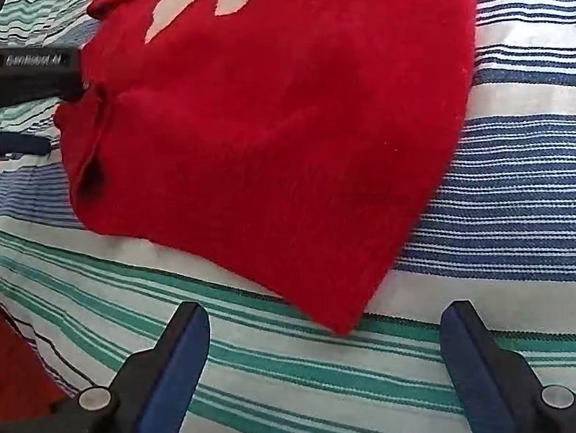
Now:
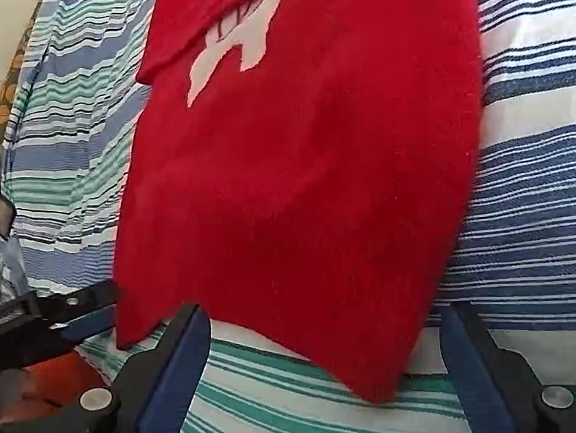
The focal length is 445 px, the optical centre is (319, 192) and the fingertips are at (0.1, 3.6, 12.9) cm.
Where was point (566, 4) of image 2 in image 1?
[556, 21]
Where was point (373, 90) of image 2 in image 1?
[366, 55]
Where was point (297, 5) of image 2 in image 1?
out of view
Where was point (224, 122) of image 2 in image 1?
[190, 61]
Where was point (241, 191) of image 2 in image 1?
[205, 128]
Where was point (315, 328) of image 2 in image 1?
[279, 265]
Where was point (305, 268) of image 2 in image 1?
[276, 205]
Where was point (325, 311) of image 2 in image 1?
[293, 247]
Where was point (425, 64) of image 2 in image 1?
[421, 42]
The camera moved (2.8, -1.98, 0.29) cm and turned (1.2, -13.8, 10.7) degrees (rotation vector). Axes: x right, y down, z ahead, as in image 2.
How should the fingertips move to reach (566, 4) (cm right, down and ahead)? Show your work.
Same point in image 1: (556, 21)
Lens distortion: noticeable, but triangulation still works here
Without the rotation = (556, 21) rotated by (-1.2, 13.8, -10.7) degrees = (669, -55)
Disparity in x = 669 − 566 = 103 px
Pixels from centre = 669 − 319 = 350 px
Depth = (focal length × move right − pixels from centre × move ahead) ÷ disparity = (445 × 2.8 − 350 × 0.29) ÷ 103 = (1246 − 101.5) ÷ 103 = 1144.5 ÷ 103 = 11.1 cm
Right of the camera ≈ 7.5 cm
Down from the camera ≈ -5.7 cm
Offset = (right, down, depth) − fingertips = (7.5, -5.7, 11.1) − (0.1, 3.6, 12.9) = (7.4, -9.3, -1.8) cm
Would closing now pinch that exact spot? no
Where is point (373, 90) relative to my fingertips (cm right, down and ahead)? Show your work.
Same point in image 1: (366, 55)
Lens distortion: small
Without the rotation = (366, 55) rotated by (-1.2, 13.8, -10.7) degrees = (451, 42)
Disparity in x = 451 − 373 = 78 px
Pixels from centre = 451 − 319 = 132 px
Depth = (focal length × move right − pixels from centre × move ahead) ÷ disparity = (445 × 2.8 − 132 × 0.29) ÷ 78 = (1246 − 38.28) ÷ 78 = 1207.72 ÷ 78 = 15.5 cm
Right of the camera = (x − centre x) × depth ÷ focal length = (373 − 319) × 15.5 ÷ 445 = 1.9 cm
Down from the camera = (y − centre y) × depth ÷ focal length = (90 − 192) × 15.5 ÷ 445 = -3.6 cm
Offset = (right, down, depth) − fingertips = (1.9, -3.6, 15.5) − (0.1, 3.6, 12.9) = (1.8, -7.2, 2.6) cm
Would closing now pinch that exact spot? no
